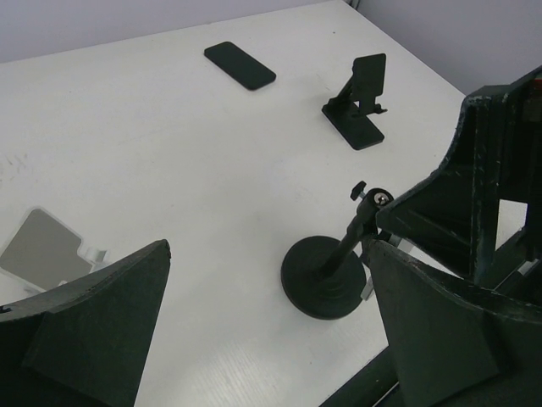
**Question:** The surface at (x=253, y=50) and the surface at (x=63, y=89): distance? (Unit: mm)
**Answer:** 362

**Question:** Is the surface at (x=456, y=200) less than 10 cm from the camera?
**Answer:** No.

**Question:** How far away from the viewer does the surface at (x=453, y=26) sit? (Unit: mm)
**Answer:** 747

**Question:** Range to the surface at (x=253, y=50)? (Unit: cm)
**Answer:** 68.7

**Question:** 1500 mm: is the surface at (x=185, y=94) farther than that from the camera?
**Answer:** No.

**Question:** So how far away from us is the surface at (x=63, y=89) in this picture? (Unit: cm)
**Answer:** 54.2

